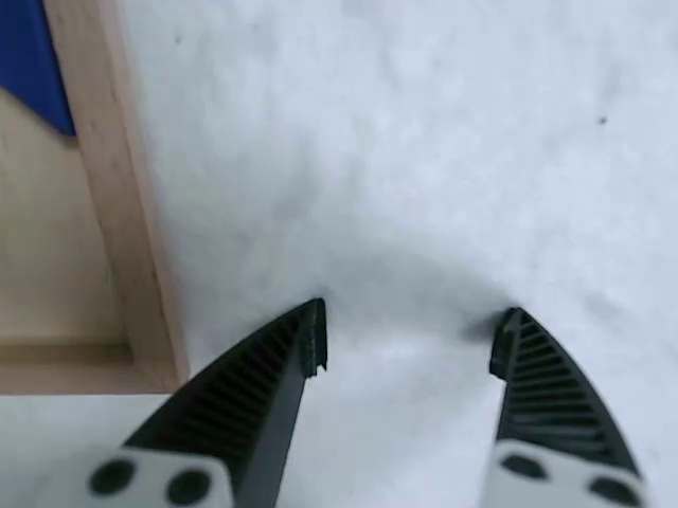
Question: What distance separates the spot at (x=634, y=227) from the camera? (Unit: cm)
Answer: roughly 11.0 cm

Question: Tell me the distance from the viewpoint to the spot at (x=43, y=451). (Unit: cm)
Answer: roughly 13.9 cm

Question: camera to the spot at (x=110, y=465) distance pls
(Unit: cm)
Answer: roughly 7.3 cm

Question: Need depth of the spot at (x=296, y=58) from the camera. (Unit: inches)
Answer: roughly 3.9 in

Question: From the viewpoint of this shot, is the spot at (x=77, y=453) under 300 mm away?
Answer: yes

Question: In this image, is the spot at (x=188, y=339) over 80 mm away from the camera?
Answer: yes

